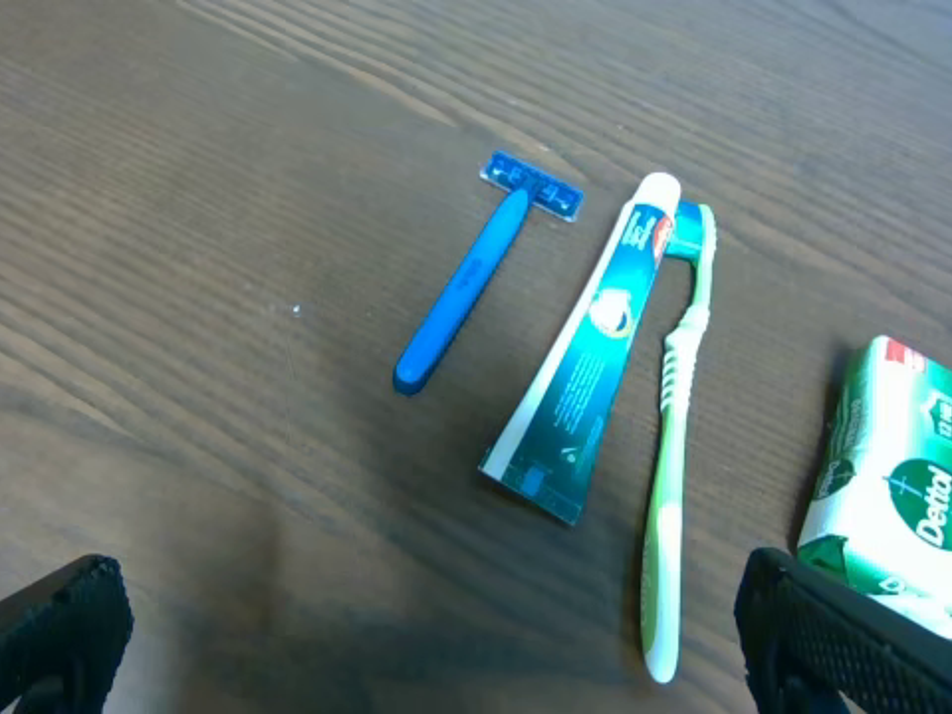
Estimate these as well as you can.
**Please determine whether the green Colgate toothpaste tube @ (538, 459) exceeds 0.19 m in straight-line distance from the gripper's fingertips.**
No.

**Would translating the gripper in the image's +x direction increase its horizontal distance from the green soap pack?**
No.

